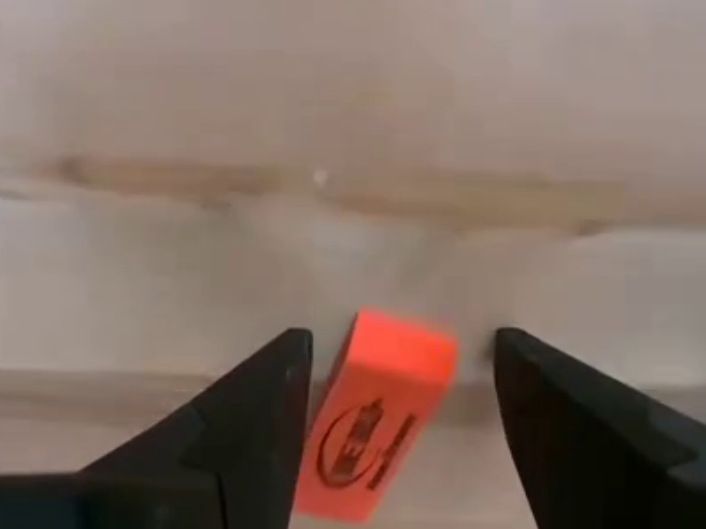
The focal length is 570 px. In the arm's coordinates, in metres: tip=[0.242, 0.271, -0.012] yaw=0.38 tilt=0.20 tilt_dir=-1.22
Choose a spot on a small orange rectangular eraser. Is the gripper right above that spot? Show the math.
Small orange rectangular eraser: at (395, 368)
Spot straight below the gripper: (406, 339)
Gap right in the image ≈ -0.002 m
Gap up in the image ≈ -0.006 m
Image right, in the arm's axes = (cos(yaw), sin(yaw)) = (cos(0.38), sin(0.38)) = (0.929, 0.371)
Image up, in the arm's axes = (-sin(yaw), cos(yaw)) = (-0.371, 0.929)
Move = gap right × image right + gap up × image up = -0.002 × (0.929, 0.371) + (-0.006) × (-0.371, 0.929) = (0.000, -0.006) m
Target = tip + move = (0.242, 0.271) + (0.000, -0.006) = (0.242, 0.265) m
Distance to move = √(0.000² + (-0.006)²) = 0.006 m
Lined up (within 0.02 m)? 0.006 < 0.02, so yes
